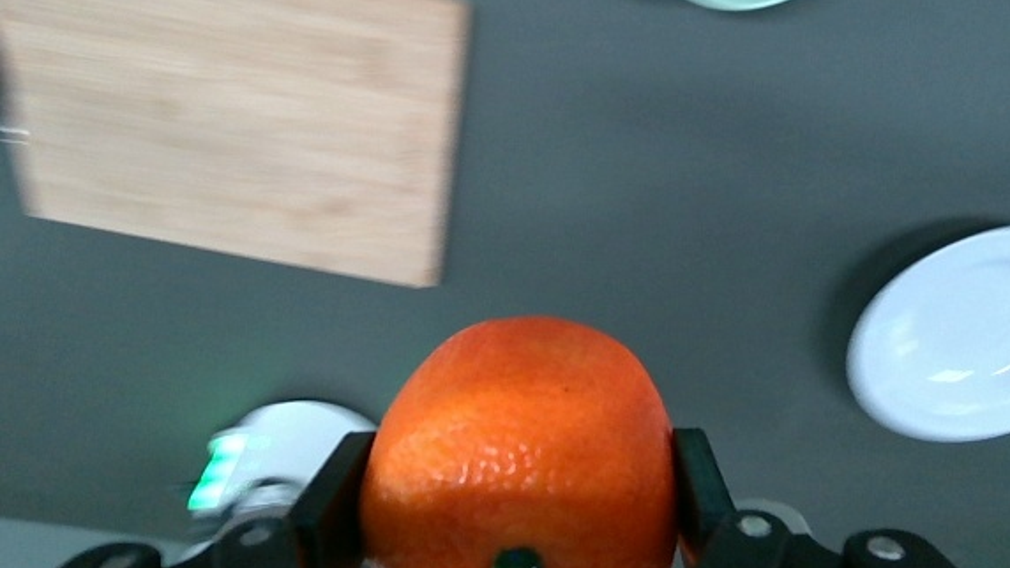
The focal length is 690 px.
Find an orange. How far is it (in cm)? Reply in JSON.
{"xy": [520, 487], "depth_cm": 12.1}
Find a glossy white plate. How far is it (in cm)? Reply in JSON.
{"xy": [1007, 323], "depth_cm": 58.3}
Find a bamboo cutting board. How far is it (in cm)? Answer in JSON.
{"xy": [209, 99], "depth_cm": 50.6}
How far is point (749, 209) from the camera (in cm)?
55.0
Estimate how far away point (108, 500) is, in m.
0.740
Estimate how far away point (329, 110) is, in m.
0.506
